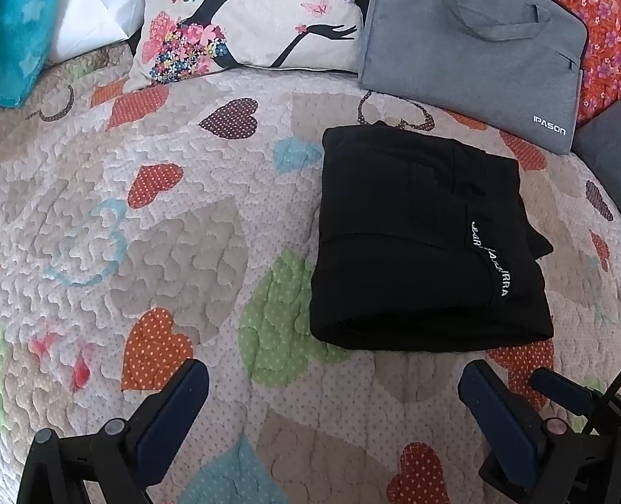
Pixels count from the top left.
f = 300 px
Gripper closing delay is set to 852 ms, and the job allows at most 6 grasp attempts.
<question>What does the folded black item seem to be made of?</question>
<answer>Fabric.</answer>
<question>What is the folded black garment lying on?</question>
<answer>A quilt with heart patterns.</answer>
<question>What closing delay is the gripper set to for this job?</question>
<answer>The gripper closing delay is set to 852 ms.</answer>
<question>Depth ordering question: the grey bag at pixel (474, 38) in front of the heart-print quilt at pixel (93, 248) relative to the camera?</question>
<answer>No</answer>
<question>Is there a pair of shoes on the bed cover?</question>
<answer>No, no shoes there.</answer>
